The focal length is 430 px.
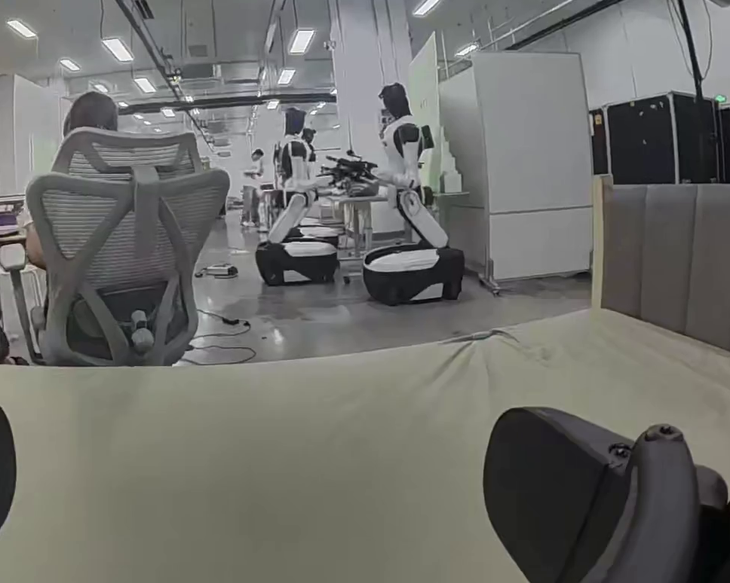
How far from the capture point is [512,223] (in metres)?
3.125

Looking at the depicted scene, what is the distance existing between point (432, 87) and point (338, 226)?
1.655 metres

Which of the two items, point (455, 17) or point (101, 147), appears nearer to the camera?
point (101, 147)

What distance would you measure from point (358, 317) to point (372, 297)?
43.8 cm

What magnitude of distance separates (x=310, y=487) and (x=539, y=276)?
3104 mm

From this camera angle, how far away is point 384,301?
3035mm

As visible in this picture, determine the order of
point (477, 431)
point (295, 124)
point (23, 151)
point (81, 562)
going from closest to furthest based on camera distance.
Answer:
point (81, 562) < point (477, 431) < point (295, 124) < point (23, 151)

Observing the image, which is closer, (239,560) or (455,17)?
(239,560)

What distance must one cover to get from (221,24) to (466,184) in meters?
6.012

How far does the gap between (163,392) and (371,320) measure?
6.449ft

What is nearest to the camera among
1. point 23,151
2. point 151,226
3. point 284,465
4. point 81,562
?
point 81,562

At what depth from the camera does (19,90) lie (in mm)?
4373

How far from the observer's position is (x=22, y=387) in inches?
27.87

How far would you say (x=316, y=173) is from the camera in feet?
11.620

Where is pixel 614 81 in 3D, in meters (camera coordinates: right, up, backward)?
(4.303, 3.056, -5.837)

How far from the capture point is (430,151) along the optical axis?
310.2 centimetres

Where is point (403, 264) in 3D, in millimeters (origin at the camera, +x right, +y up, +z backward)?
(260, 180, -2933)

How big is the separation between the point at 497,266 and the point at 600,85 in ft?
17.275

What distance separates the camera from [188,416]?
2.338 ft

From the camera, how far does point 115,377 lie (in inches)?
32.36

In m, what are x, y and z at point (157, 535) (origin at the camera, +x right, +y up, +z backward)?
(-0.223, -0.308, -0.431)

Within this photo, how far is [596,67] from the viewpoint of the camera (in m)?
6.124

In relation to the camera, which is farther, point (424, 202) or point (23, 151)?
point (23, 151)
